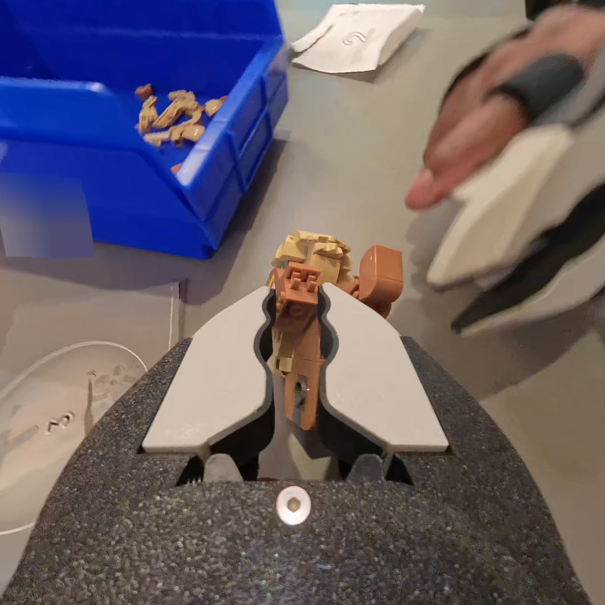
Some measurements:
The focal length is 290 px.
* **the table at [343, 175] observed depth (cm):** 28
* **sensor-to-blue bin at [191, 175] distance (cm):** 17
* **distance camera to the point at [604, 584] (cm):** 13
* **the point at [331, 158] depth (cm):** 29
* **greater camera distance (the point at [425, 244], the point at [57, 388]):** point at [425, 244]
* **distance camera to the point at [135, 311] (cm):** 21
